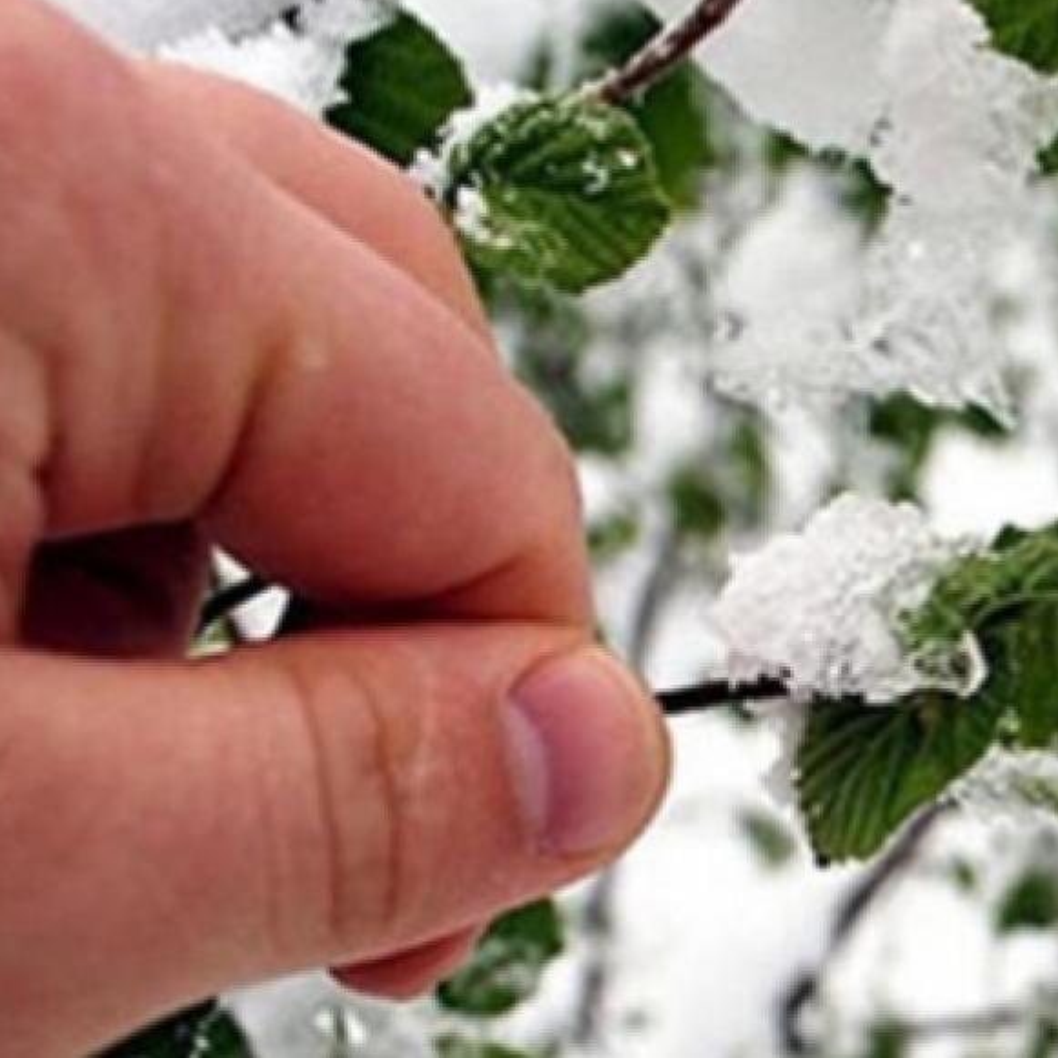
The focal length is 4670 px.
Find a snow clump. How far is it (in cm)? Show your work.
Location: (844, 607)
Edges: (716, 601), (978, 649)
Size in pixels = √((978 − 716)² + (649 − 601)²) = 266 px
Actual size ≈ 2.0 cm
Depth = focal length × actual size / size in pixels = 4670 × 2.0 / 266 = 35.1 cm
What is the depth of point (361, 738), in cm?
29.3
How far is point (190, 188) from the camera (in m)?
0.287
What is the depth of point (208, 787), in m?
0.283
